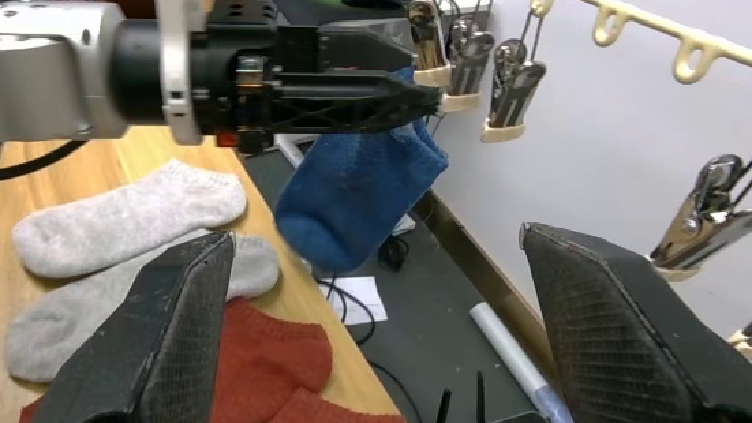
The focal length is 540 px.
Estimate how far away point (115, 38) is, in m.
0.224
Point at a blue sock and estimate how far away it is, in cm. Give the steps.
Position in the image: (354, 186)
Opposite edges: (313, 147), (397, 219)
Apparent size = √((397 - 313)² + (219 - 147)²) = 111 px
Real size ≈ 6.7 cm
Depth = focal length × real size / apparent size = 540 × 6.7 / 111 = 32.6 cm
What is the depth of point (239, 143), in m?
0.232
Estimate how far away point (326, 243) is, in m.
0.349
